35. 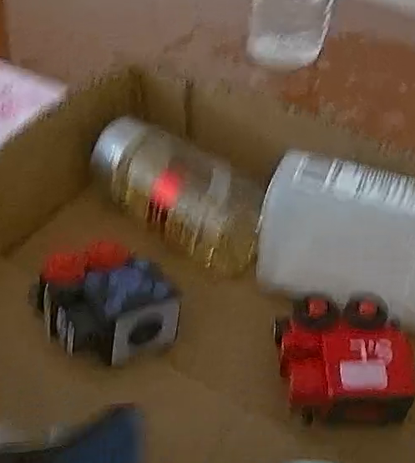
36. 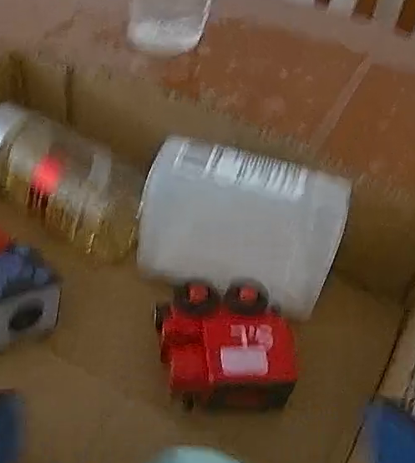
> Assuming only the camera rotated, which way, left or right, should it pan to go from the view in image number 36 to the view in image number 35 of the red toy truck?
left
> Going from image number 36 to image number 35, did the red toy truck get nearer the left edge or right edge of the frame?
right edge
